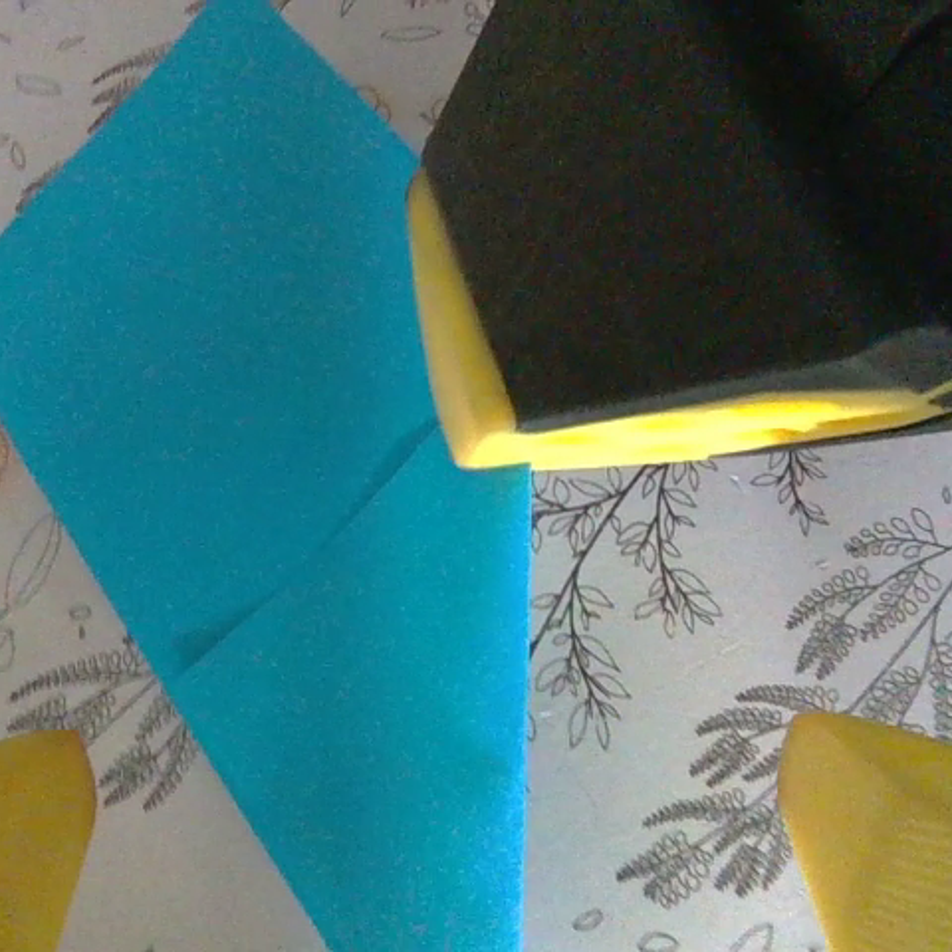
Q: Please check if the fingers are aligned to the cyan-blue paper at pixel (254, 496) within 0.02 meters.
A: Nope
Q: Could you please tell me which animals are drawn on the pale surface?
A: The drawings on the pale surface show leafy plants, not animals.
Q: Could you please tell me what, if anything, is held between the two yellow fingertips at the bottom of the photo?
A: Nothing that can be seen
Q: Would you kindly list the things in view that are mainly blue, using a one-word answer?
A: Paper
